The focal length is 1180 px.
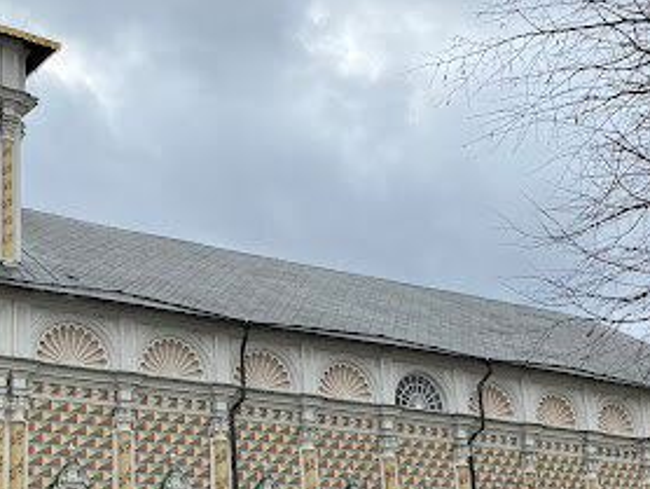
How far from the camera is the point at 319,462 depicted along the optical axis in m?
28.0

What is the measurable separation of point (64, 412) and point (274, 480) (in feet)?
18.3

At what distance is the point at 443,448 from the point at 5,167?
1337 centimetres

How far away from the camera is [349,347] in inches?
1167

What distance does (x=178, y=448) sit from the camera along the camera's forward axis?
84.0ft

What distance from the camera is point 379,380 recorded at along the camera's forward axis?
30.0 meters

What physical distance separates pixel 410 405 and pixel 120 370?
8.68 m

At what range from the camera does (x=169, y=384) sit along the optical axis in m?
25.8

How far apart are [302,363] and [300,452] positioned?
7.19ft

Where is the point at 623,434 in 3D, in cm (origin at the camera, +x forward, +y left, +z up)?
(3580, -865, -559)

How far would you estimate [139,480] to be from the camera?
2459 centimetres

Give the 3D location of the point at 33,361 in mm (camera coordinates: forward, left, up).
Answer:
(23595, 5948, -2387)

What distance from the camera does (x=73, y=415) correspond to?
79.0 ft

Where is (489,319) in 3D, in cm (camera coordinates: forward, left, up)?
(3791, -509, -238)

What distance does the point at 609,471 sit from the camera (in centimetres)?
3478

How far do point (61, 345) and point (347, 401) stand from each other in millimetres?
7785

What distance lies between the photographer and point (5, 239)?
24590mm
